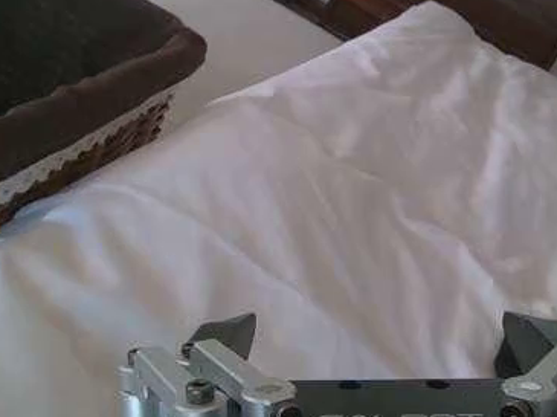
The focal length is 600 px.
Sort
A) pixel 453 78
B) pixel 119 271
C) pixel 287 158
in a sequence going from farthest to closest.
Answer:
pixel 453 78 → pixel 287 158 → pixel 119 271

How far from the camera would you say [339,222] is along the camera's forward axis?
1.351ft

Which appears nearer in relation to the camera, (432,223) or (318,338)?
(318,338)

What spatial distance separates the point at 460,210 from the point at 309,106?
0.182 m

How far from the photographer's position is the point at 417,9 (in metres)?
1.318

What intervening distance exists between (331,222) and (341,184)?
0.053 meters

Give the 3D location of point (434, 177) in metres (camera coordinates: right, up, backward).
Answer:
(0.161, 0.032, -0.608)

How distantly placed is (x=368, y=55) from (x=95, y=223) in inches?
23.22

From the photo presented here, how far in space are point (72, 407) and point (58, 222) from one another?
0.121 metres

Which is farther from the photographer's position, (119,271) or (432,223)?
(432,223)

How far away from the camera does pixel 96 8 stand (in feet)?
1.765

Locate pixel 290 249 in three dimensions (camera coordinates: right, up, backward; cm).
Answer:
(0.8, -2.4, -36.2)

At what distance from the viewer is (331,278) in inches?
14.37

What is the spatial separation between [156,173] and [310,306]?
12.0cm

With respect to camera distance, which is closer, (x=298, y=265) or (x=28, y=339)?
(x=28, y=339)

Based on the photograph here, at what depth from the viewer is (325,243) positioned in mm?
385

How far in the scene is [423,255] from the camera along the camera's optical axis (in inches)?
17.95

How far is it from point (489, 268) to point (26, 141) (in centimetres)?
35.4

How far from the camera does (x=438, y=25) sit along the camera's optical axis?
4.230ft

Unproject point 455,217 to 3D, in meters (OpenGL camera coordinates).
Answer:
(0.171, -0.009, -0.565)

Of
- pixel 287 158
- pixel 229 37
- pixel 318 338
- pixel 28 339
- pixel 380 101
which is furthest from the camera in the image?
pixel 229 37

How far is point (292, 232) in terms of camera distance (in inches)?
14.67

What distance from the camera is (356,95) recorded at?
0.638 meters
